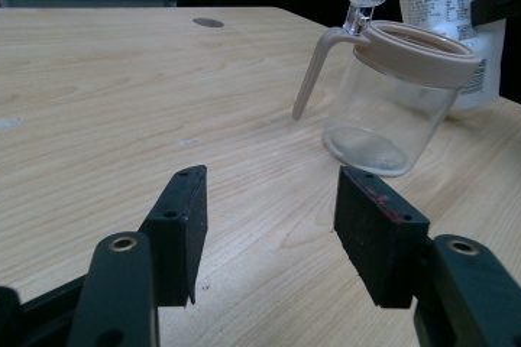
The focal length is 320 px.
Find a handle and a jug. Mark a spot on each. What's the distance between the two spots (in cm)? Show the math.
Handle: pixel (335, 35), depth ≈ 20.2 cm
Jug: pixel (408, 71), depth ≈ 19.2 cm
Gap in the image plane ≈ 5.0 cm
Depth gap = 20.2 − 19.2 = 1.0 cm
Distance = √(gap in the image plane² + depth gap²) = √(5.0² + 1.0²) = 5.1 cm
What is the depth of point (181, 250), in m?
0.074
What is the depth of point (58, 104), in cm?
24.4
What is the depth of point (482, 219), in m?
0.222
